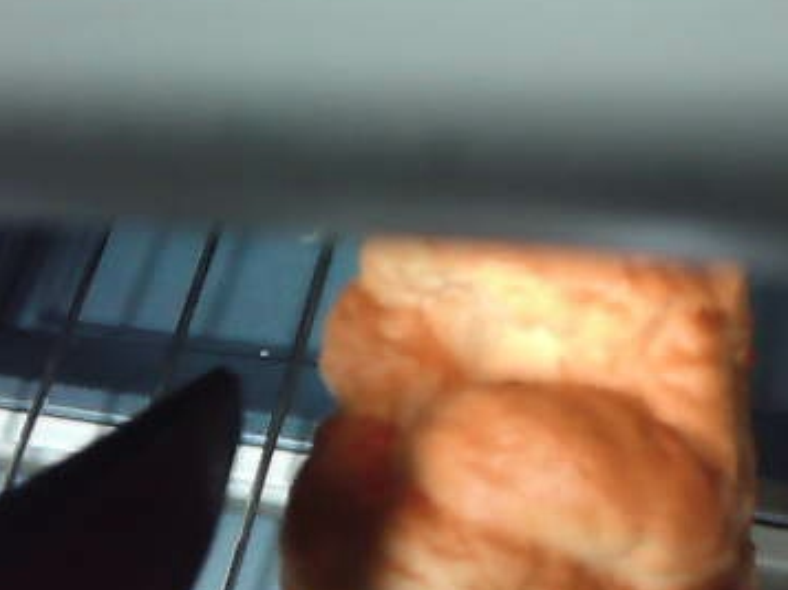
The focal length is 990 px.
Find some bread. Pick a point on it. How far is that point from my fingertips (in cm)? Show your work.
Where the fingertips would meet: pixel (551, 397), depth ≈ 12.3 cm
Bread: pixel (537, 496), depth ≈ 9.7 cm
Forward = object depth − fingertip depth = 9.7 − 12.3 = -2.6 cm
Right of the fingertips ≈ -0.2 cm
Down from the fingertips ≈ 0.3 cm
Straight-line distance = √(forward² + right² + down²) = √((-2.6)² + (-0.2)² + 0.3²) = 2.6 cm
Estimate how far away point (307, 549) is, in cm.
10.5
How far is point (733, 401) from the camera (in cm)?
10.5
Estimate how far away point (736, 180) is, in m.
0.11
